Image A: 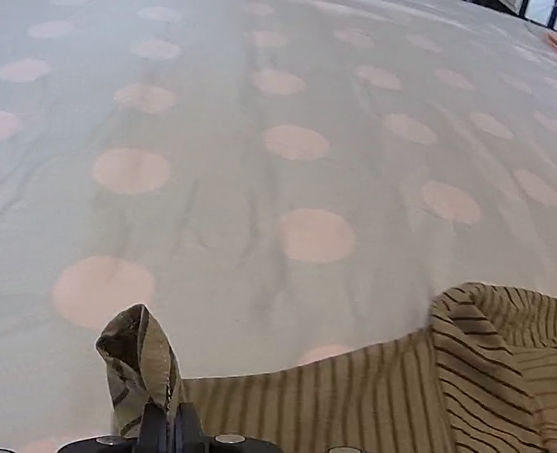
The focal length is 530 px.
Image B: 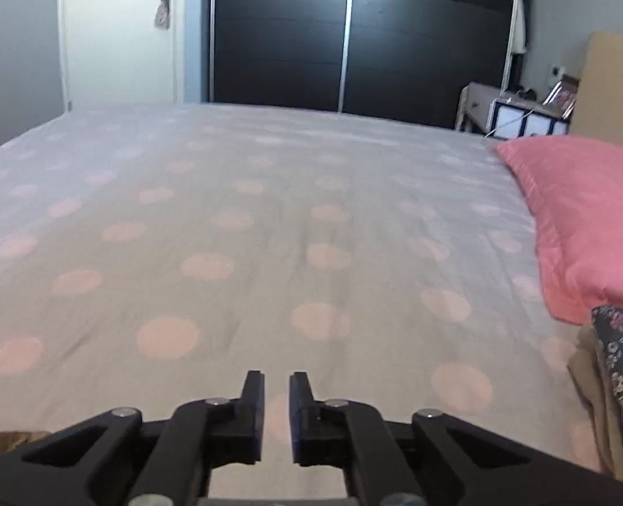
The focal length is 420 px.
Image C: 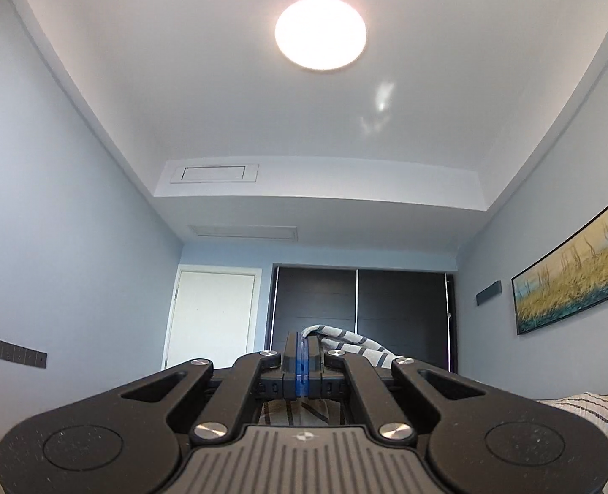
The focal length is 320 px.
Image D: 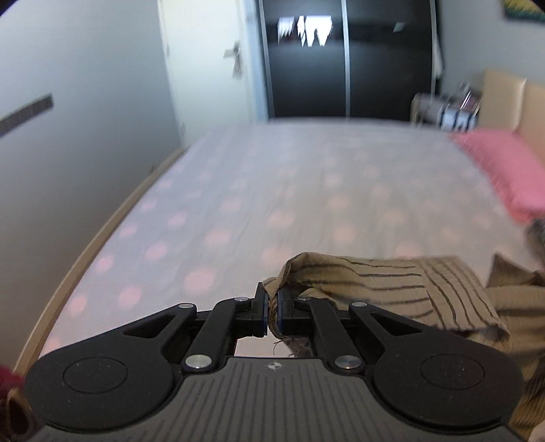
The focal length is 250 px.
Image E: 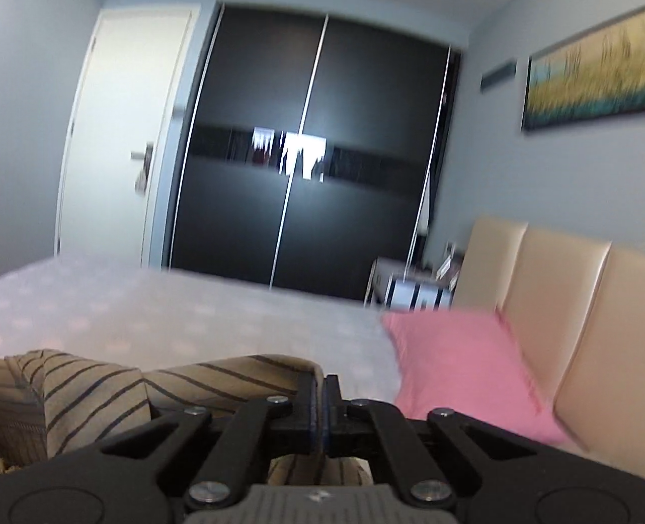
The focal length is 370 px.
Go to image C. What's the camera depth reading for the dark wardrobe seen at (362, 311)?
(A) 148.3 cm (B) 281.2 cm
(B) 281.2 cm

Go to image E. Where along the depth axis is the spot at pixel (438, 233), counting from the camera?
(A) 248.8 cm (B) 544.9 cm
(A) 248.8 cm

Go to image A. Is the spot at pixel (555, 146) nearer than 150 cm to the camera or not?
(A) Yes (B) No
(A) Yes

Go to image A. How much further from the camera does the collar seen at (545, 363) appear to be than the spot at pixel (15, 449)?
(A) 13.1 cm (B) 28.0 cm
(A) 13.1 cm

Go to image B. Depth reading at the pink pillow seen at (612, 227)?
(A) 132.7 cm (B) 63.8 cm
(B) 63.8 cm

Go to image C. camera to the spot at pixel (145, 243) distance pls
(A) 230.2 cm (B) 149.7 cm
(A) 230.2 cm

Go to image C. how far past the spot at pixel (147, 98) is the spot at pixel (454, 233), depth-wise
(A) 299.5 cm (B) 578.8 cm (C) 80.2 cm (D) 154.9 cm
(C) 80.2 cm

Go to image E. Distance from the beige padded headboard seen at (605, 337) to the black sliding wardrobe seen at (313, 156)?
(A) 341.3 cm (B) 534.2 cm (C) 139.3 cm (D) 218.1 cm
(D) 218.1 cm

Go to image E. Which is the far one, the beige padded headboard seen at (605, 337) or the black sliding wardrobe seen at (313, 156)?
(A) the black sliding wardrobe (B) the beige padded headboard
(A) the black sliding wardrobe

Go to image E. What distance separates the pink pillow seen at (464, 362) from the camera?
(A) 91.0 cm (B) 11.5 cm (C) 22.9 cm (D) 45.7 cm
(A) 91.0 cm

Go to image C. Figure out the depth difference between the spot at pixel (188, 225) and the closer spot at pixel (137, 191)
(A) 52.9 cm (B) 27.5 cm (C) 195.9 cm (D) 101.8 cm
(A) 52.9 cm

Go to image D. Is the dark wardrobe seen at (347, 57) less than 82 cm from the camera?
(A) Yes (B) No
(B) No

